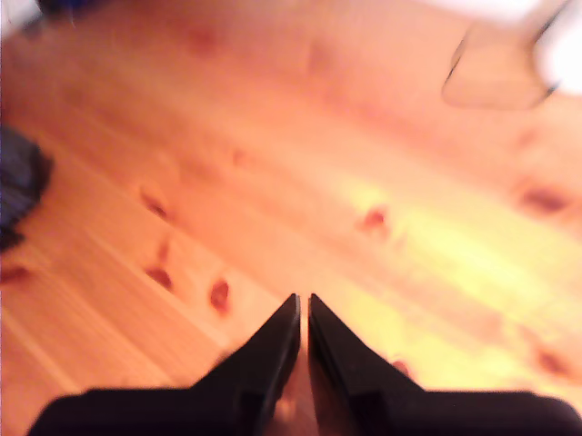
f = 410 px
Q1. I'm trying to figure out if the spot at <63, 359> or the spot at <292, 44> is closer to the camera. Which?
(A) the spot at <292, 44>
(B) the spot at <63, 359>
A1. (B)

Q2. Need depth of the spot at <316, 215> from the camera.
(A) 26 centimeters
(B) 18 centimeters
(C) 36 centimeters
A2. (C)

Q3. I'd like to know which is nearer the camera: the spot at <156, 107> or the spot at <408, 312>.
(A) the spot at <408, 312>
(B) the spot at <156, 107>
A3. (A)

